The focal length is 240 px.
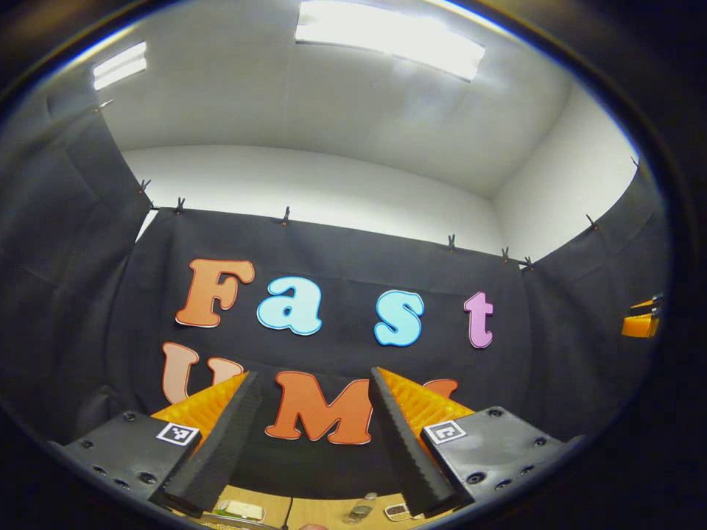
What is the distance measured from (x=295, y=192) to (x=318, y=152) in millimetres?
488

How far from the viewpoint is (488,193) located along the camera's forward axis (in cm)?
164.3

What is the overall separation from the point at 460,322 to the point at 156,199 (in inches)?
66.79

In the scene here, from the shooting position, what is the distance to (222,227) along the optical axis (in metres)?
0.640

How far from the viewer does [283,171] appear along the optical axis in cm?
129.4

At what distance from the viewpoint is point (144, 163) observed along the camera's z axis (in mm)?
1082

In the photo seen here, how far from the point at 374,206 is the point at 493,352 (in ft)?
3.459

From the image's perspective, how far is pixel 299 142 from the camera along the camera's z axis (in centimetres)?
137.8

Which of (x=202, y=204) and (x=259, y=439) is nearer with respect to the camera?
(x=259, y=439)

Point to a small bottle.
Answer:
(359,509)

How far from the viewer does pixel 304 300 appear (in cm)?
56.6

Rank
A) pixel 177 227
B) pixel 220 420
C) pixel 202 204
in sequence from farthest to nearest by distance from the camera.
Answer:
pixel 202 204, pixel 177 227, pixel 220 420

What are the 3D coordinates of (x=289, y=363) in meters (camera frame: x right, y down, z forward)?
(-0.147, 0.271, 0.502)

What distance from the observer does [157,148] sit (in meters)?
1.169

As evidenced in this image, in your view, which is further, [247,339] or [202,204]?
[202,204]

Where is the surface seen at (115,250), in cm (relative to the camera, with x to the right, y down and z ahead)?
(-73.1, -5.6, 43.8)

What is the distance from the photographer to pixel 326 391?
19.04 inches

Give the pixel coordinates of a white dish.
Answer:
[241, 509]

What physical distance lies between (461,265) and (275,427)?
2.451 ft
